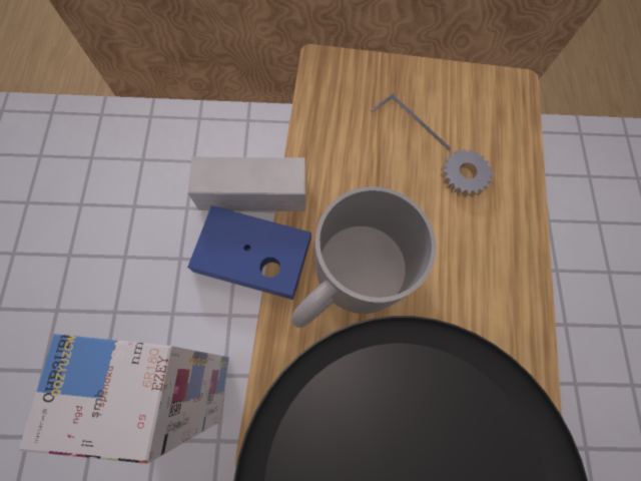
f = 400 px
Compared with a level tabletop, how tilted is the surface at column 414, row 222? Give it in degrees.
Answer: 89
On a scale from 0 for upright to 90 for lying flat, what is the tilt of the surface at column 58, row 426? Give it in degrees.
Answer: 90
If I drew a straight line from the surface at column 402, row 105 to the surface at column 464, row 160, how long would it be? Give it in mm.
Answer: 70
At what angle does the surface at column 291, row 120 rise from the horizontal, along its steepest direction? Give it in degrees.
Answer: 5
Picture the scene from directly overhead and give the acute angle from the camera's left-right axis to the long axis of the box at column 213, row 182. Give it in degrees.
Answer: 0
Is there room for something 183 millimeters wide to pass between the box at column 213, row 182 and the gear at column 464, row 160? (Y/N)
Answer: N.
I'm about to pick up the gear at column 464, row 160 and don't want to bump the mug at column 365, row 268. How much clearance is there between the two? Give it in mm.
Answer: 59
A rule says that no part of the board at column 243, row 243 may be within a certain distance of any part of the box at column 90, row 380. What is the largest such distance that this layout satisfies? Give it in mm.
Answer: 48
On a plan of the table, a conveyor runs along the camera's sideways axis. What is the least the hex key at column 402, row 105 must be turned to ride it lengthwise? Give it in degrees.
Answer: 49
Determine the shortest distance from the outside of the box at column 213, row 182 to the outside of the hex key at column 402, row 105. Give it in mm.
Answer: 82
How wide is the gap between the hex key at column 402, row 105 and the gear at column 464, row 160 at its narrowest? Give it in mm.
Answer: 5
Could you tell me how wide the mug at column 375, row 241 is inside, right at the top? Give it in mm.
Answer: 65
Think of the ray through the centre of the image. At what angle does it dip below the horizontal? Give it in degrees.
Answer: 72
